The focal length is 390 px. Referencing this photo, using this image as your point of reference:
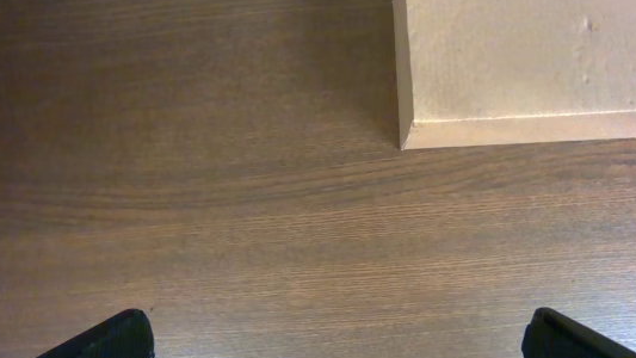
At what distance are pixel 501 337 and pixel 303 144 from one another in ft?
0.734

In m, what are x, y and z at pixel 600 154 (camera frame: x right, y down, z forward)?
(0.230, -0.020, 0.298)

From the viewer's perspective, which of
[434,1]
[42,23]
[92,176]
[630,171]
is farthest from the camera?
[42,23]

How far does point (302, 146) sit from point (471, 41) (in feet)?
0.529

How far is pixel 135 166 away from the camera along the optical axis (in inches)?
13.91

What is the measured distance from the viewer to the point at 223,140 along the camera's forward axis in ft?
1.131

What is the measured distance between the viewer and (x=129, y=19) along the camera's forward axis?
37.4cm

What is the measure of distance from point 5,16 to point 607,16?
0.501 metres

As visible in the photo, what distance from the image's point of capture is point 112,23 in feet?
1.234

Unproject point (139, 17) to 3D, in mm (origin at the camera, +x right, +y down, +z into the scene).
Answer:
(-165, -149, 373)

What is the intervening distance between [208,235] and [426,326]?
0.643 feet

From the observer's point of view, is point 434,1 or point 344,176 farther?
point 344,176

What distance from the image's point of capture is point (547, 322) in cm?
8.2

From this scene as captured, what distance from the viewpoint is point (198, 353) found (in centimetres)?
32.5

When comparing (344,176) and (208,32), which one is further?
(208,32)

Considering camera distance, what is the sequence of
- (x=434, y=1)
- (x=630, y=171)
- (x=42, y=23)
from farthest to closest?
(x=42, y=23) → (x=630, y=171) → (x=434, y=1)

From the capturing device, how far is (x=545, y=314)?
8.4cm

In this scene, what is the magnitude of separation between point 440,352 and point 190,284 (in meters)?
0.214

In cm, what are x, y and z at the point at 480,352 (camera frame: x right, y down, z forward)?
(12.8, 13.7, 29.2)

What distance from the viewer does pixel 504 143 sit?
0.992 ft

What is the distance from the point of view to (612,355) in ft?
0.208

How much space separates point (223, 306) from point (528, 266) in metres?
0.251

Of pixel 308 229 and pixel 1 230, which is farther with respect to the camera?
pixel 1 230
